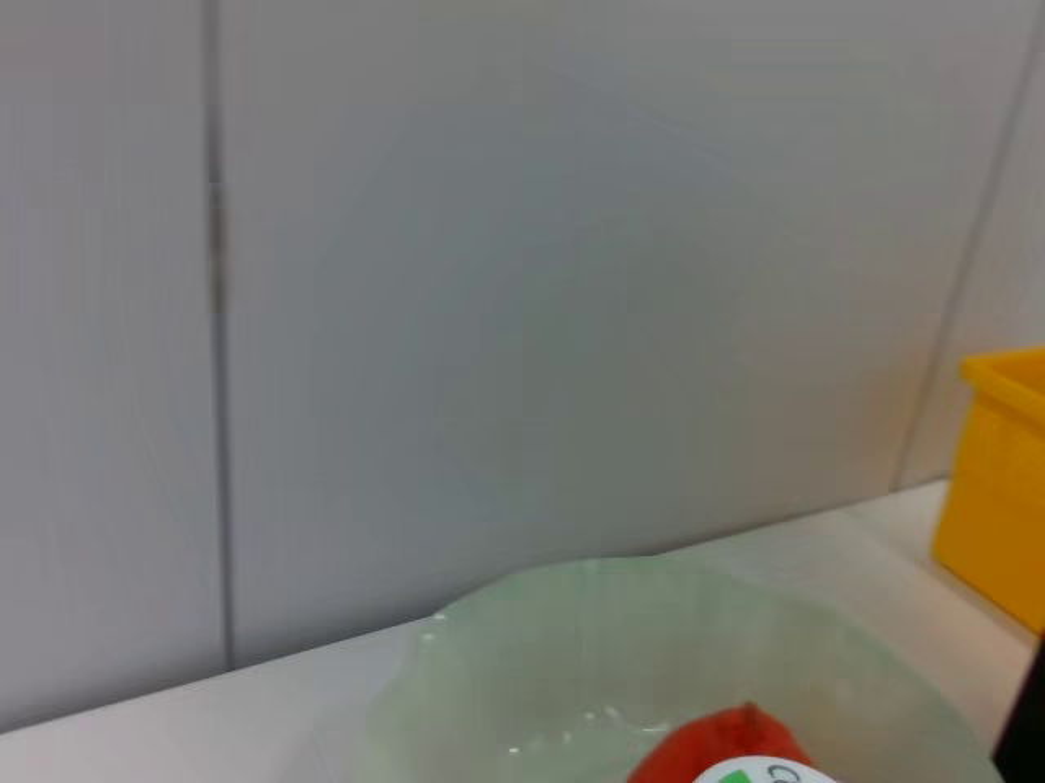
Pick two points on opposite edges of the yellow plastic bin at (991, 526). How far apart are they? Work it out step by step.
Actual size ≈ 12.2 cm
Edge pixels: (989, 354), (989, 597)
Size in pixels = 597 − 354 = 243 px
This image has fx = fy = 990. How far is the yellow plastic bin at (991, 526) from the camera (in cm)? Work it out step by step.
Depth = focal length × actual size / size in pixels = 990 × 12.2 / 243 = 49.7 cm
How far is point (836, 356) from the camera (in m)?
0.531
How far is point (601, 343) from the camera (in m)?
0.446
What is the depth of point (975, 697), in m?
0.437
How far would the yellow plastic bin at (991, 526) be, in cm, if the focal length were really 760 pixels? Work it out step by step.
Depth = focal length × actual size / size in pixels = 760 × 12.2 / 243 = 38.2 cm
